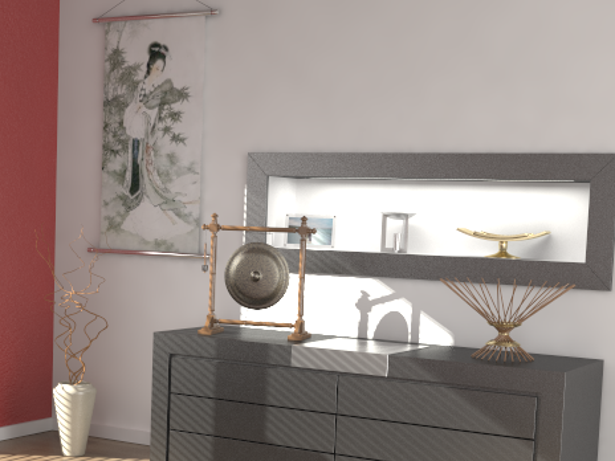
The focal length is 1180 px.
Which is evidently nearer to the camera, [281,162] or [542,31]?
[542,31]

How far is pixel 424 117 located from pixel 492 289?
0.75 m

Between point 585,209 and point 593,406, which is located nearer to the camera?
point 593,406

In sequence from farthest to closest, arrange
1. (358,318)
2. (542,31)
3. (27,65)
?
(27,65) > (358,318) > (542,31)

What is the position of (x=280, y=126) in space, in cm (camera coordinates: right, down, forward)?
(-12, -45, 515)

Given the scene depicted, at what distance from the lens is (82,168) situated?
566 centimetres

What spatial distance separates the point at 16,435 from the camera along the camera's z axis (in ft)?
18.0

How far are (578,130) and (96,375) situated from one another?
2.54 m

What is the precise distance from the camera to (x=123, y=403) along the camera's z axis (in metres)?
5.53

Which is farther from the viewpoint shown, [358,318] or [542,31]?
[358,318]

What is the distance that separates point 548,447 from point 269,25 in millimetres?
2231

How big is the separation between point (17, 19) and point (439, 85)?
202 centimetres

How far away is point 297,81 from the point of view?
5.11 meters

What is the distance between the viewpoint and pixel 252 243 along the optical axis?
4806 mm

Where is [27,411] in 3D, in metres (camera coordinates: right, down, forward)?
(-1.36, 0.87, 5.58)

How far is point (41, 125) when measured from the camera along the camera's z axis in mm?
5633

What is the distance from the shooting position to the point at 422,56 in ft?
15.9

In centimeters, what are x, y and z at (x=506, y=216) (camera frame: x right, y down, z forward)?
(82, -5, 492)

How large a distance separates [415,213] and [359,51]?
714 mm

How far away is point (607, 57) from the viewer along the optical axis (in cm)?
449

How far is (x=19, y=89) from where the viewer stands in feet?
18.0

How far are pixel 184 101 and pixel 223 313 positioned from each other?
97 centimetres

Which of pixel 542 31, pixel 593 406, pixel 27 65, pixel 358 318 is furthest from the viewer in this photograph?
pixel 27 65
